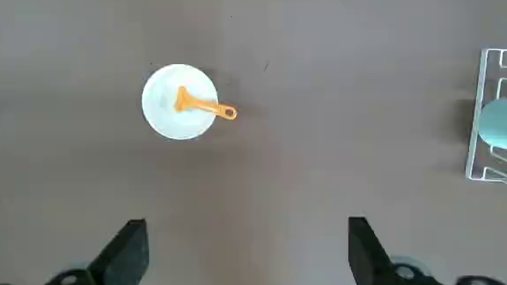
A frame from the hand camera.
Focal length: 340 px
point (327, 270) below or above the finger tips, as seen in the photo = Below
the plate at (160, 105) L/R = Left
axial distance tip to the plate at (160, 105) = 408 millimetres
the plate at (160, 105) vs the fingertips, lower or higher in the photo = Higher
